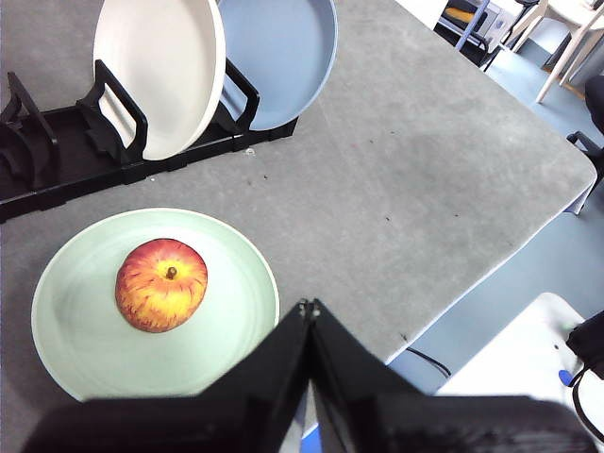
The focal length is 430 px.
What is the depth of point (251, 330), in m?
0.393
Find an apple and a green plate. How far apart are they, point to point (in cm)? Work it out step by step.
Apple: at (161, 285), depth ≈ 33.1 cm
Green plate: at (76, 330), depth ≈ 35.3 cm
Offset in the image plane ≈ 8.7 cm
Depth offset = 35.3 − 33.1 = 2.2 cm
Total distance = √(offset in the image plane² + depth offset²) = √(8.7² + 2.2²) = 9.0 cm
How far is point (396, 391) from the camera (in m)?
0.080
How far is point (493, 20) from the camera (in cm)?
191.4
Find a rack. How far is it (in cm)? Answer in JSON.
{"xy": [57, 156], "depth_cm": 38.6}
